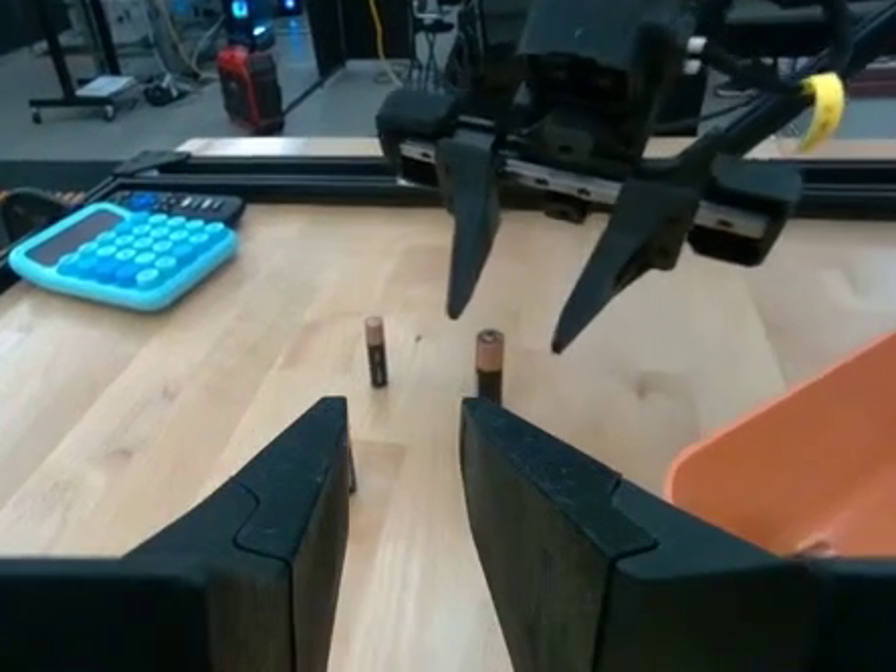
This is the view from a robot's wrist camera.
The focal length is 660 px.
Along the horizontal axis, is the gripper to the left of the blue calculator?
nope

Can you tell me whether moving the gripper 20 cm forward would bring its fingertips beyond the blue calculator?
nope

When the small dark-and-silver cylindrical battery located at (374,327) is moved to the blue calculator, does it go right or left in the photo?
left

